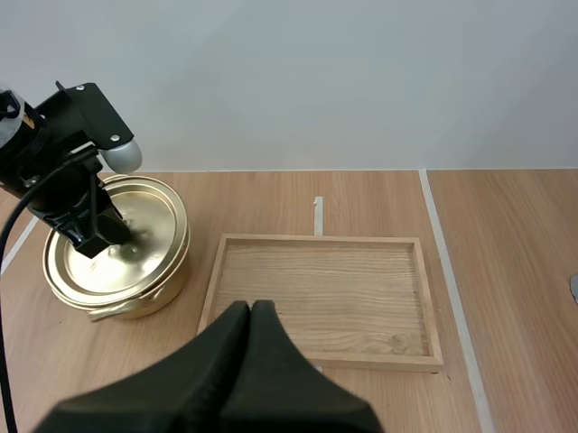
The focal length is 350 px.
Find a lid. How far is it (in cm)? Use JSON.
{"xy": [127, 270], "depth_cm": 39.1}
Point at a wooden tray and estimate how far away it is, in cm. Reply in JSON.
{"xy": [352, 297], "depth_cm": 42.0}
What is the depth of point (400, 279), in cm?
43.0
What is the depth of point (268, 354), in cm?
7.9
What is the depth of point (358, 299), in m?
0.418
